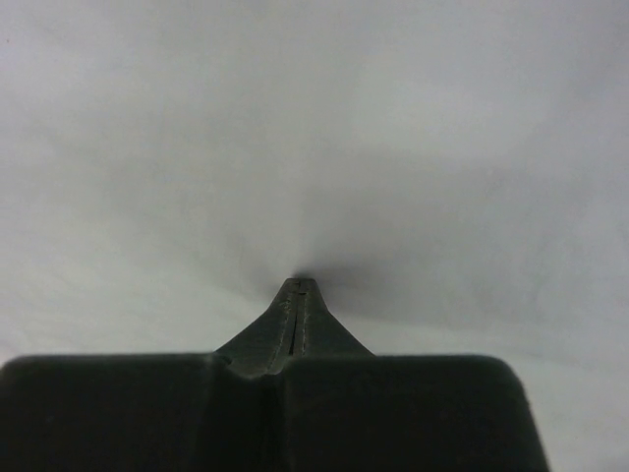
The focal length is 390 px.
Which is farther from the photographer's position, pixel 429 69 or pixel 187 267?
pixel 187 267

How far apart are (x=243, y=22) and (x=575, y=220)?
0.11m

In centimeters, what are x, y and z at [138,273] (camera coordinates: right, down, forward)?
(-7.7, 1.5, 16.5)

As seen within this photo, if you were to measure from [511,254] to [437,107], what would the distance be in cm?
5.4

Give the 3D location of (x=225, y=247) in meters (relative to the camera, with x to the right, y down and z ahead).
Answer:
(-0.035, 0.004, 0.147)

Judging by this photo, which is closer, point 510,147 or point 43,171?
point 510,147

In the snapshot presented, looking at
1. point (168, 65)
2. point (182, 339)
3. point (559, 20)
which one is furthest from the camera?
point (182, 339)

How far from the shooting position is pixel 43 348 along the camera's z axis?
21.5cm

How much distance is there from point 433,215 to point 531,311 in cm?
5.2

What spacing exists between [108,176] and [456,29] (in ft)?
0.40

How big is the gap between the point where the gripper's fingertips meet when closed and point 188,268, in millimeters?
48

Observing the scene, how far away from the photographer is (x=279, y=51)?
105mm

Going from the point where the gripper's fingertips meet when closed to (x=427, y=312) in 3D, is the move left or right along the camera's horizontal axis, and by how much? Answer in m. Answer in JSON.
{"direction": "right", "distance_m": 0.047}

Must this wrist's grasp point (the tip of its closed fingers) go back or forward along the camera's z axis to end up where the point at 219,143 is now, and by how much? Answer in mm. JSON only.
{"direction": "back", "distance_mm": 25}

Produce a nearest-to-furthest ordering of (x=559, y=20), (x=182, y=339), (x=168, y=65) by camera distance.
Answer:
1. (x=559, y=20)
2. (x=168, y=65)
3. (x=182, y=339)

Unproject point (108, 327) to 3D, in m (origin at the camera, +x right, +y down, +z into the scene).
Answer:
(-0.104, 0.045, 0.192)

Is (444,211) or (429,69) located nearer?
(429,69)

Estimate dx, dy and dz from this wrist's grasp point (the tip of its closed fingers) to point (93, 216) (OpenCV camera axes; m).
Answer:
(-0.083, -0.028, 0.003)

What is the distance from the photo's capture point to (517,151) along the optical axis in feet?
0.35

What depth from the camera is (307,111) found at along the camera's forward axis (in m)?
0.11

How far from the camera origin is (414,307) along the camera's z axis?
14.5 cm

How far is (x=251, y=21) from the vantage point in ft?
0.34

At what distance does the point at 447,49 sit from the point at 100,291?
17.2cm

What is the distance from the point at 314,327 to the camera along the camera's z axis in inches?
3.74

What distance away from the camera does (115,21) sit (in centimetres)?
10.9

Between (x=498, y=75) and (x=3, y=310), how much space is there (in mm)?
250

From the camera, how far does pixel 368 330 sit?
0.16 m
